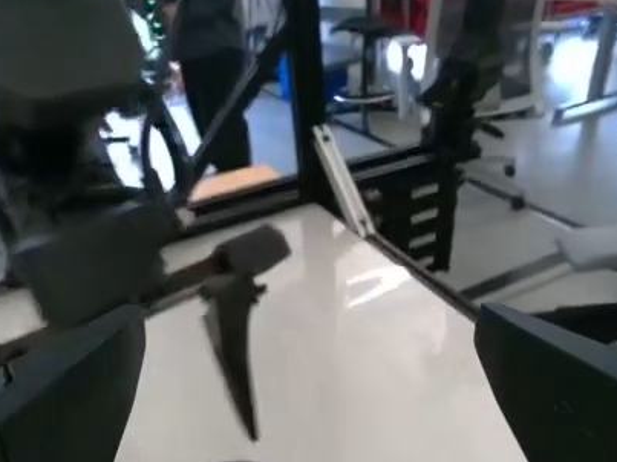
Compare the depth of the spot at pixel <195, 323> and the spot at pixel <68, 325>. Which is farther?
The spot at pixel <195, 323>
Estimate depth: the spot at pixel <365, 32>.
Approx. 142.3 inches
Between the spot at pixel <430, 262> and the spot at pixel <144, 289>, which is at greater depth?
The spot at pixel <430, 262>
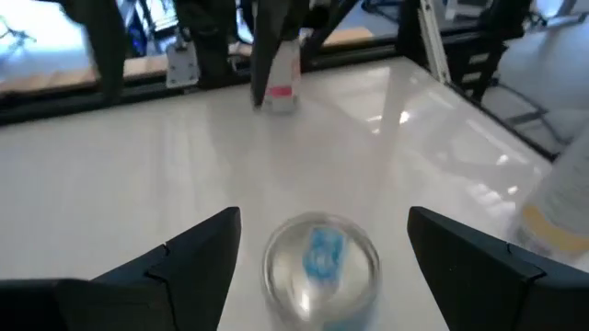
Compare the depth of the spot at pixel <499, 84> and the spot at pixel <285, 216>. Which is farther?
The spot at pixel <499, 84>
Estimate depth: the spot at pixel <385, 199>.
Approx. 12.9 inches
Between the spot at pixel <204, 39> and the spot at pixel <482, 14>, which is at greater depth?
The spot at pixel <482, 14>
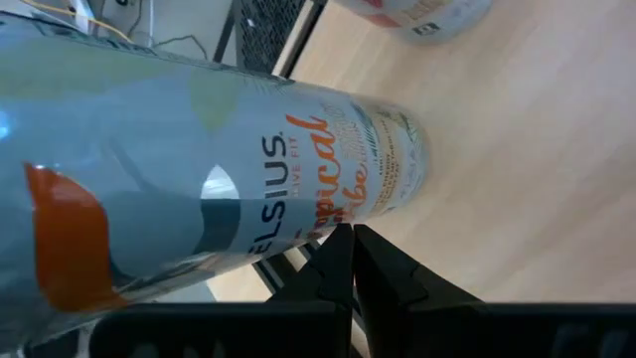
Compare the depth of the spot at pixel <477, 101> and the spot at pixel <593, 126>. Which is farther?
The spot at pixel <477, 101>
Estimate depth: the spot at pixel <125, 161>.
Approx. 2.4 inches
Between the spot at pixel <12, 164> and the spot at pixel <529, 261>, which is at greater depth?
The spot at pixel <529, 261>
